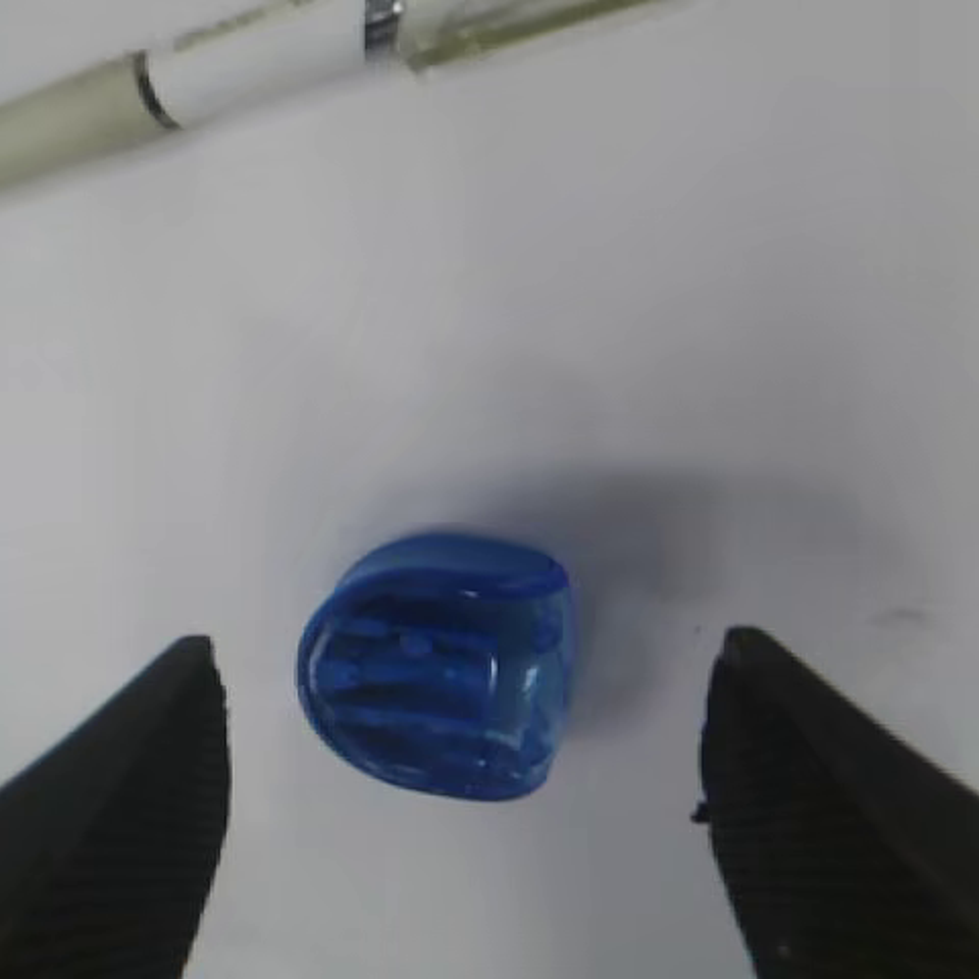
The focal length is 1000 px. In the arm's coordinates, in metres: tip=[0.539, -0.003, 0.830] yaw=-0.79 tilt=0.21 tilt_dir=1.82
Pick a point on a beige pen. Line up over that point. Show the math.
Beige pen: at (160, 92)
Spot straight below the gripper: (487, 573)
Gap right in the image ≈ -0.051 m
Gap up in the image ≈ 0.066 m
Image right, in the arm's axes = (cos(yaw), sin(yaw)) = (cos(-0.79), sin(-0.79)) = (0.704, -0.710)
Image up, in the arm's axes = (-sin(yaw), cos(yaw)) = (0.710, 0.704)
Move = gap right × image right + gap up × image up = -0.051 × (0.704, -0.710) + 0.066 × (0.710, 0.704) = (0.011, 0.083) m
Target = tip + move = (0.539, -0.003) + (0.011, 0.083) = (0.550, 0.080) m
Length of the move = √(0.011² + 0.083²) = 0.084 m
Lined up before the move (within 0.02 m)? 0.084 ≥ 0.02, so no
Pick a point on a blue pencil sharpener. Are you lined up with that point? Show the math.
Blue pencil sharpener: at (441, 670)
Spot straight below the gripper: (487, 573)
Gap right in the image ≈ -0.006 m
Gap up in the image ≈ -0.015 m
Image right, in the arm's axes = (cos(yaw), sin(yaw)) = (cos(-0.79), sin(-0.79)) = (0.704, -0.710)
Image up, in the arm's axes = (-sin(yaw), cos(yaw)) = (0.710, 0.704)
Move = gap right × image right + gap up × image up = -0.006 × (0.704, -0.710) + (-0.015) × (0.710, 0.704) = (-0.015, -0.006) m
Target = tip + move = (0.539, -0.003) + (-0.015, -0.006) = (0.524, -0.009) m
Length of the move = √((-0.015)² + (-0.006)²) = 0.016 m
Lined up (within 0.02 m)? 0.016 < 0.02, so yes
